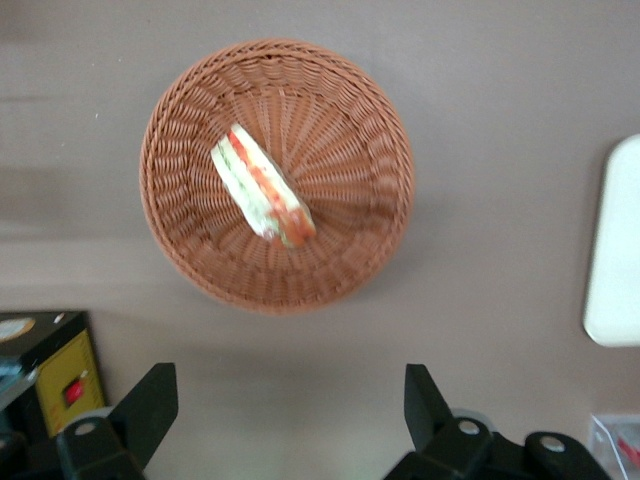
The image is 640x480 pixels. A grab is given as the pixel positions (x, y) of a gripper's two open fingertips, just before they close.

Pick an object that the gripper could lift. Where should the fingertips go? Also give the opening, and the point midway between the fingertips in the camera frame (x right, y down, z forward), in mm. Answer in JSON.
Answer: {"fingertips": [[243, 236], [299, 171]], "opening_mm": 83, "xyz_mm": [-49, -38, 367]}

